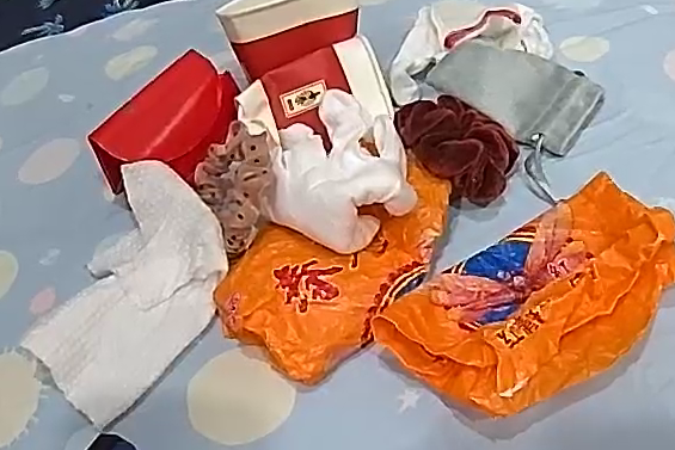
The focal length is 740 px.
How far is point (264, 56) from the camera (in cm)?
42.0
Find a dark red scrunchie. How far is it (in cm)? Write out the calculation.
Pixel: (455, 147)
Edges: (417, 100), (503, 191)
Size in pixels = √((503 - 417)² + (191 - 100)²) = 125 px
Actual size ≈ 6.5 cm
Distance = focal length × actual size / size in pixels = 740 × 6.5 / 125 = 38.5 cm
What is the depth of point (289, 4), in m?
0.41
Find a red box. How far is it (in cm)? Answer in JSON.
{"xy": [155, 128], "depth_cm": 39.0}
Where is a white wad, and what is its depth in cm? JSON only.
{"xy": [335, 178], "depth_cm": 33.8}
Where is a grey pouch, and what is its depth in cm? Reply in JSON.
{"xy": [520, 94], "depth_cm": 44.0}
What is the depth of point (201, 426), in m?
0.31
